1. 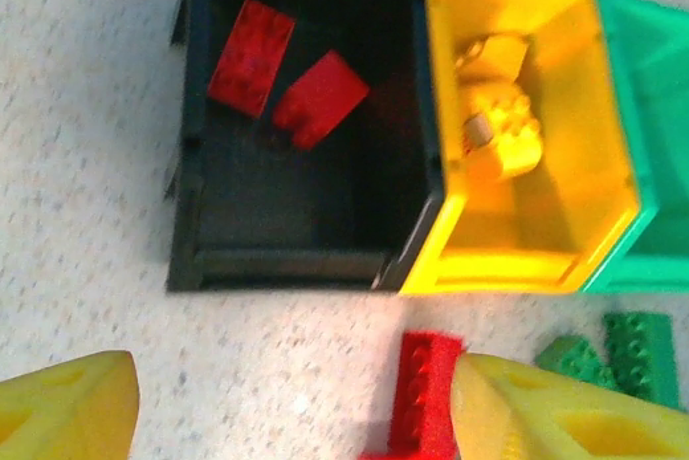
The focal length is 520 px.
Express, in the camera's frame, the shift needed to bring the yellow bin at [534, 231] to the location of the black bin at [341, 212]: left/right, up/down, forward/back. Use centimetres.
left by 12.7 centimeters, up by 1.3 centimeters, back by 2.8 centimeters

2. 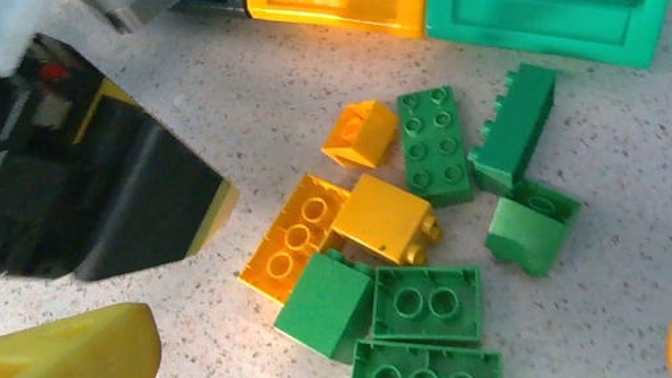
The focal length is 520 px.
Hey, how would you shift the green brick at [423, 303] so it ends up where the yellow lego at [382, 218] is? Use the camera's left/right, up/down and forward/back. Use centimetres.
left by 1.9 centimeters, up by 3.6 centimeters, forward by 1.4 centimeters

